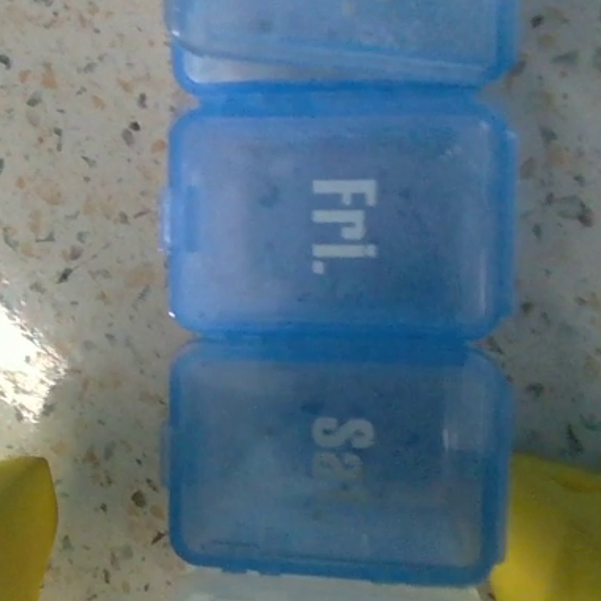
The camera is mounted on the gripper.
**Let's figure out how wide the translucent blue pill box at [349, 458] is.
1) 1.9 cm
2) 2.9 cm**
2)

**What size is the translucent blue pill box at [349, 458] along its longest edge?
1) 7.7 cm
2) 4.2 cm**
2)

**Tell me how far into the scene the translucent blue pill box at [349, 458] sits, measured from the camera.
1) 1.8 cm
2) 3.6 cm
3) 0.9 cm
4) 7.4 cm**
4)

